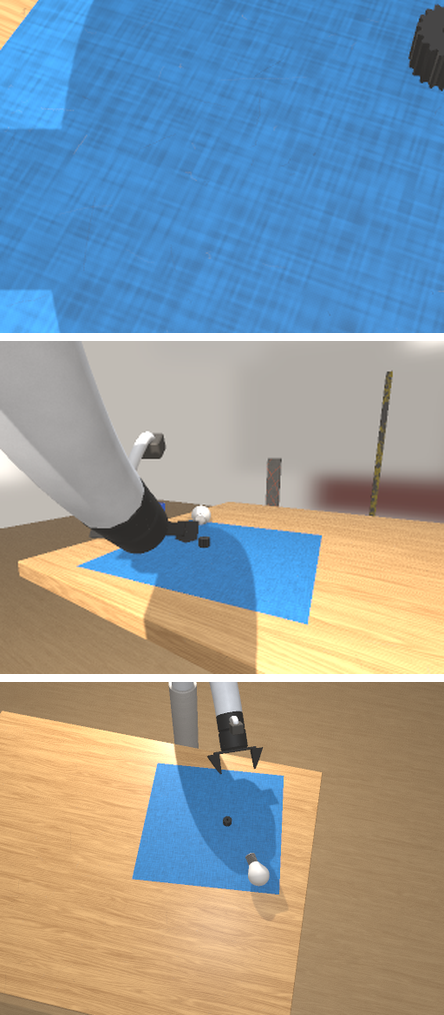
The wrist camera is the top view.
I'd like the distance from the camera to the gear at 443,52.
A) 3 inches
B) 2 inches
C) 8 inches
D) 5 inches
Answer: C
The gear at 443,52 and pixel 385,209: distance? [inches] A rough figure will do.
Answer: 2 inches
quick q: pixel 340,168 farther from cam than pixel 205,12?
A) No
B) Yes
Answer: A
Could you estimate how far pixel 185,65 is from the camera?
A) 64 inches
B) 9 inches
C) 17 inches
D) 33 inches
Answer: B
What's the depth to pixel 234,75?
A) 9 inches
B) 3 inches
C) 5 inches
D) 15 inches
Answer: A
